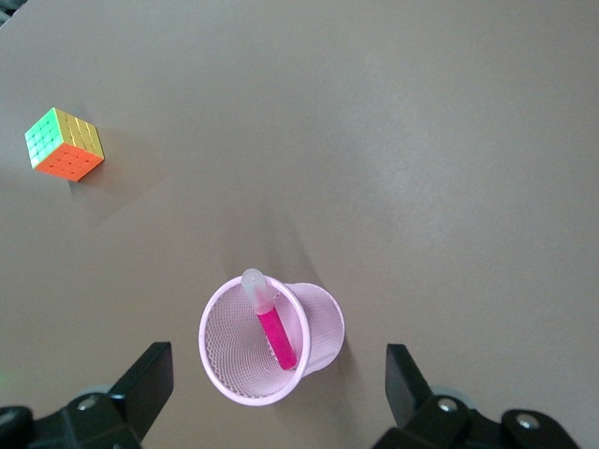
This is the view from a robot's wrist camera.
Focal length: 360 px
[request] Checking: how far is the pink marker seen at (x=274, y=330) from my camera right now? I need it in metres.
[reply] Somewhere near 0.281 m.
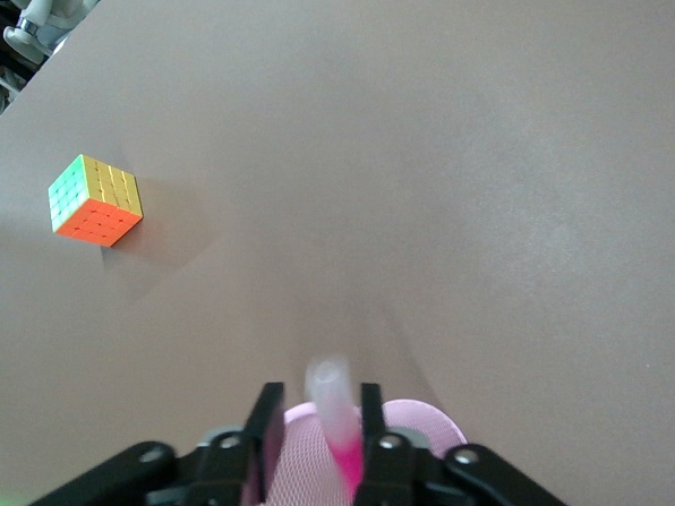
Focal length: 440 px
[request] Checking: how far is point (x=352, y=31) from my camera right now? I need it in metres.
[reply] Somewhere near 0.368 m.
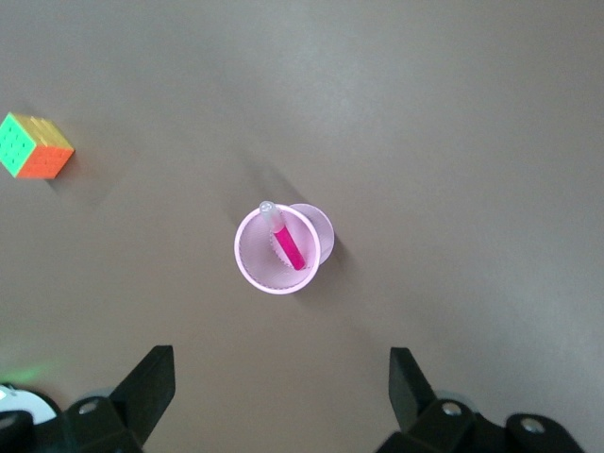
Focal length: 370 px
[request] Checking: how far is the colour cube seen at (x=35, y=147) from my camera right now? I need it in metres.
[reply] Somewhere near 0.468 m.
